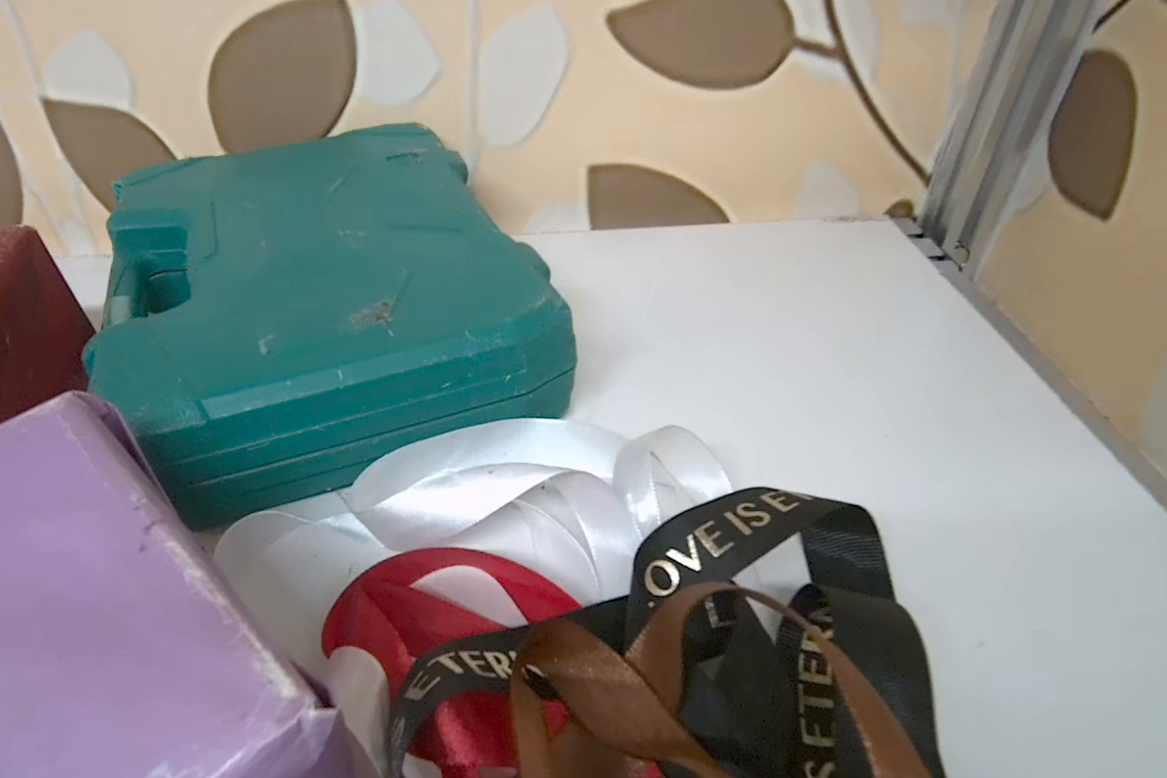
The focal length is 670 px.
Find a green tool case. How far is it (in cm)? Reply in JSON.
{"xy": [331, 316], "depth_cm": 26.9}
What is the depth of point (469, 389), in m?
0.267
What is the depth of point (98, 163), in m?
0.438
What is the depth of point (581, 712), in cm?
16.8
